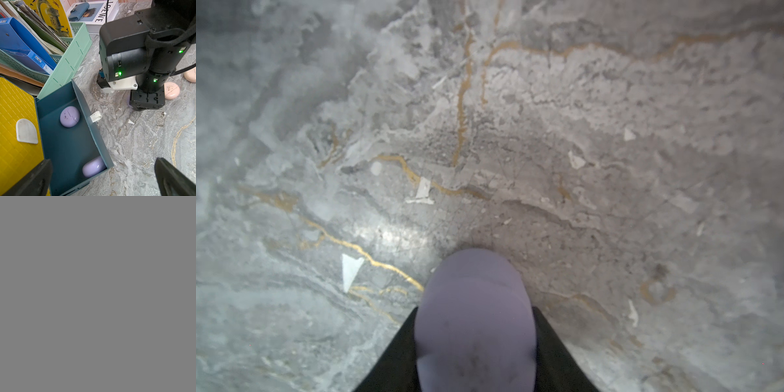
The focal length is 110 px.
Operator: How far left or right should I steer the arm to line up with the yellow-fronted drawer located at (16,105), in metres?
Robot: Left: 0.14 meters.
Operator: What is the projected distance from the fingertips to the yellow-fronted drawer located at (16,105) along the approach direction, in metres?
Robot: Around 0.09 meters.
